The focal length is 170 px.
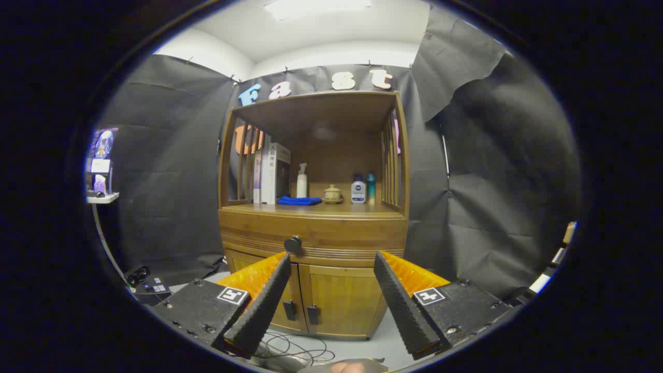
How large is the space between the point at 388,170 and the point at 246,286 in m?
0.571

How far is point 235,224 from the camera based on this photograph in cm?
40.1

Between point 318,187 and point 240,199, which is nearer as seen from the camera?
point 240,199

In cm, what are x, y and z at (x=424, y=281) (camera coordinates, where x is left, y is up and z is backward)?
(-5.7, -6.9, -7.9)

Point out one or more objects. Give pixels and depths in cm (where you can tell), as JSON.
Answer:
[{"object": "white pump bottle", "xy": [302, 180], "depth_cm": 70.2}, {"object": "teal bottle", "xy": [371, 188], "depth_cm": 69.7}, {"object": "small lidded pot", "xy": [331, 194], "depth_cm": 65.8}, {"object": "wooden cabinet", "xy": [316, 290], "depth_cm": 37.9}, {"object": "small dark handle", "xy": [312, 314]}, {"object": "small shelf", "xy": [103, 199]}]

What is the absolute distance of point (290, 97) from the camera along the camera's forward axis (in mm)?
425

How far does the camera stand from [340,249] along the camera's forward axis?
1.228ft

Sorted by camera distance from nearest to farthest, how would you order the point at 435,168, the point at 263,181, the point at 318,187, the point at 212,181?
the point at 263,181
the point at 318,187
the point at 435,168
the point at 212,181

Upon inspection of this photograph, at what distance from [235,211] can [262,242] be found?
126 millimetres

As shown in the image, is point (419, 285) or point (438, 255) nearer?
point (419, 285)

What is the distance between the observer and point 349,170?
0.726m

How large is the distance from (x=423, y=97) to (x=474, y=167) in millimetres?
632

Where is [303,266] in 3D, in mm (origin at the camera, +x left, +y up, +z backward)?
(84, -229, -382)

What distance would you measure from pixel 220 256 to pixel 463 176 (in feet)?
6.173

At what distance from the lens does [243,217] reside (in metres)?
0.399

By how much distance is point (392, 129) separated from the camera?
470 millimetres

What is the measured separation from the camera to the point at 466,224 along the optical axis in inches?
24.81

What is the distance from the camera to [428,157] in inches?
34.88
